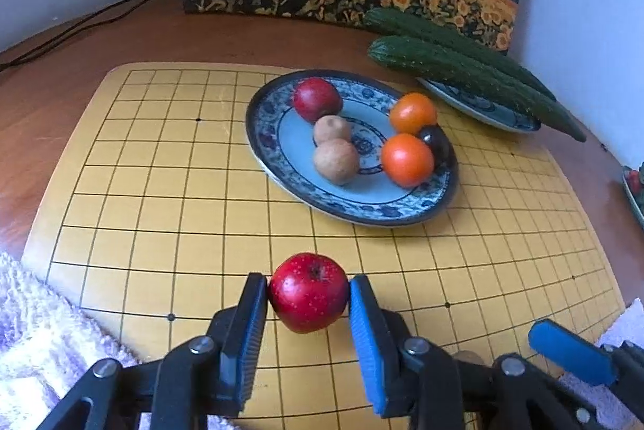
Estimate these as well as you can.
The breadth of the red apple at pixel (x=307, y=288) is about 1.1 inches.
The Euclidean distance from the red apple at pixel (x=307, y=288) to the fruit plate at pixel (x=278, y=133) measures 4.9 inches.
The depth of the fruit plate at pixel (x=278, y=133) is 8.1 inches.
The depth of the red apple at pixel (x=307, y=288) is 4.2 inches.
